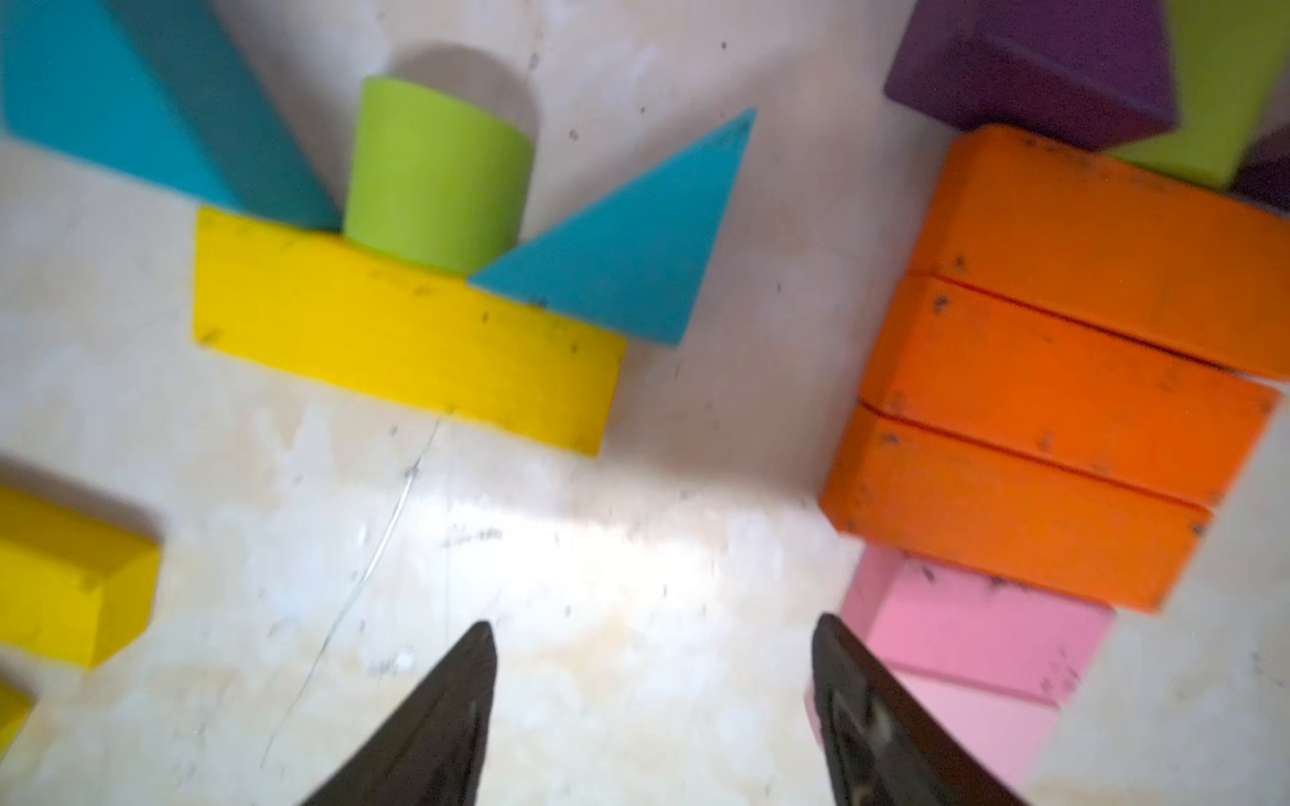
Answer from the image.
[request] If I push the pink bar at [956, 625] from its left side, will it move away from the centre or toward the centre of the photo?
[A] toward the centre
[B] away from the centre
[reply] [B]
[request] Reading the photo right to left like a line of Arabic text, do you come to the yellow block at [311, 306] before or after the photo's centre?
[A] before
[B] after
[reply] [B]
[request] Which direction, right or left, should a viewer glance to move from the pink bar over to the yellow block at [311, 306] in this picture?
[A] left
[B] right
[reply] [A]
